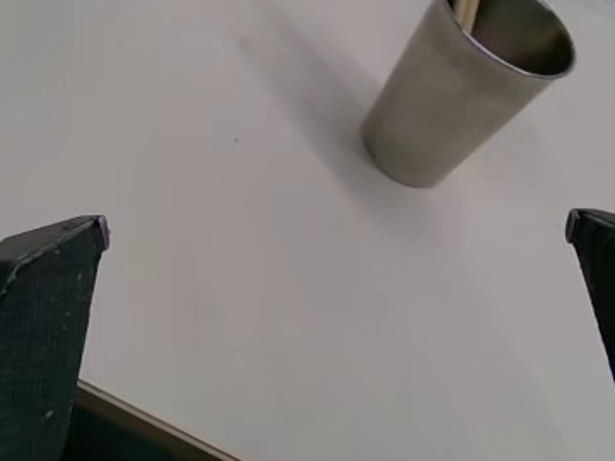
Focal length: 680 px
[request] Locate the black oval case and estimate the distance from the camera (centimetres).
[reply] This photo doesn't show any black oval case.
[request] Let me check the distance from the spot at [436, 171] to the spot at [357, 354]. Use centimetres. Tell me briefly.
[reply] Straight line: 9.5cm.
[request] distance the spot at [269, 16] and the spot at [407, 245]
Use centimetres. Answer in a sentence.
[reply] My estimate is 13.6cm.
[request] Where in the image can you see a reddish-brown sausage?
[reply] No reddish-brown sausage in view, so I can't say.
